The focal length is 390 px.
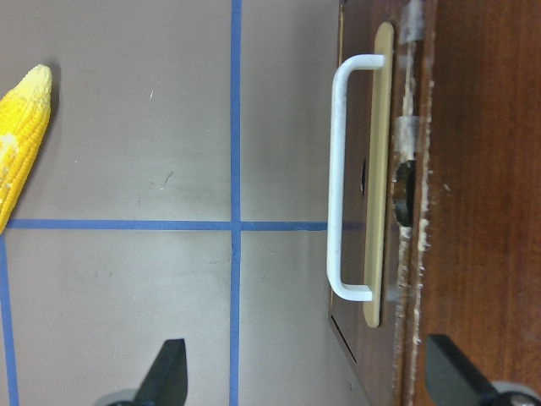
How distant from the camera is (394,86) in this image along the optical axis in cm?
24.1

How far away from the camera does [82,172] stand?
0.397 m

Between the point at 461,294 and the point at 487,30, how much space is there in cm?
14.6

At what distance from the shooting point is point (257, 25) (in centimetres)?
39.1

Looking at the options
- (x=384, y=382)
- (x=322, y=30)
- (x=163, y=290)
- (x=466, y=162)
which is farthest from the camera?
(x=163, y=290)

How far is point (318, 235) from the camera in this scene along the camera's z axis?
1.412 ft

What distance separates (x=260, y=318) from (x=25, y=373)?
10.28 inches

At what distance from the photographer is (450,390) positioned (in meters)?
0.125

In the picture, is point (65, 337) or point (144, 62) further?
point (65, 337)

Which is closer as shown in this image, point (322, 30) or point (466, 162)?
point (466, 162)

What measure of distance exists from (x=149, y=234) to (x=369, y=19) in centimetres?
29.1

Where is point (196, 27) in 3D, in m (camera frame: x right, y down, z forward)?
(-0.075, -0.175, 0.386)

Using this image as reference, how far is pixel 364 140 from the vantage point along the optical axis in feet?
0.974

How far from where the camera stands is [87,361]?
1.403ft

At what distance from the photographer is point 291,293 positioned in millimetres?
438

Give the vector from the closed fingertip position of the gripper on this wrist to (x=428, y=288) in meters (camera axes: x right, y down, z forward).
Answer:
(0.077, -0.009, 0.065)

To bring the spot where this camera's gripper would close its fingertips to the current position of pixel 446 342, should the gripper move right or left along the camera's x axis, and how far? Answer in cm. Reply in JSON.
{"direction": "right", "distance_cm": 4.8}

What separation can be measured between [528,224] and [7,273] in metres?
0.464

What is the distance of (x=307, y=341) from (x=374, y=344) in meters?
0.179

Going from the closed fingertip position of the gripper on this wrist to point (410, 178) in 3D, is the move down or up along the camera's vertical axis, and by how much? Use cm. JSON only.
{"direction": "up", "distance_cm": 7.3}

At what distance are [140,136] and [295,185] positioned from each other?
0.167 metres

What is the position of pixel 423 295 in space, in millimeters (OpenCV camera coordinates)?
(87, 52, 226)

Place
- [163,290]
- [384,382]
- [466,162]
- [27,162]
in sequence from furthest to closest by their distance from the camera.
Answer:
1. [163,290]
2. [27,162]
3. [384,382]
4. [466,162]

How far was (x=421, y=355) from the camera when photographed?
232 mm

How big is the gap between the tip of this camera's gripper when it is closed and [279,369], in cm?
31.8

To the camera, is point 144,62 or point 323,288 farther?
point 323,288

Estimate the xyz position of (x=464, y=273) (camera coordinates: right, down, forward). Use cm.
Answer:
(11.1, 4.0, 22.7)
